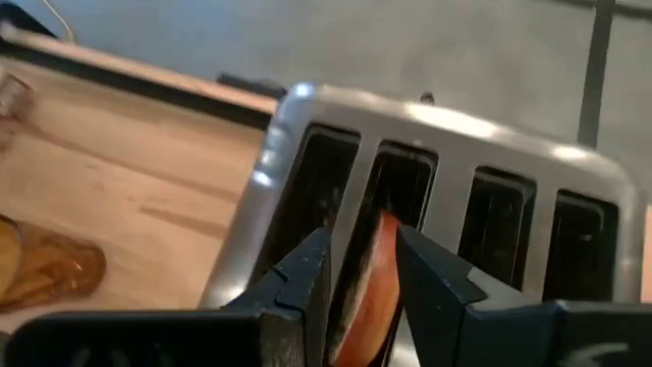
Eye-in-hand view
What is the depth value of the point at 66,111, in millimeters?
Approximately 435 mm.
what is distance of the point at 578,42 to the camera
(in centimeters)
Approximately 150 cm.
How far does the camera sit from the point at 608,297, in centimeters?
Approximately 18 cm.
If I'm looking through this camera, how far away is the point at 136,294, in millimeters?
Approximately 366 mm.
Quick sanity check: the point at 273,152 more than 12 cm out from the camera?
Yes.
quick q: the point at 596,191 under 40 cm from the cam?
Yes.
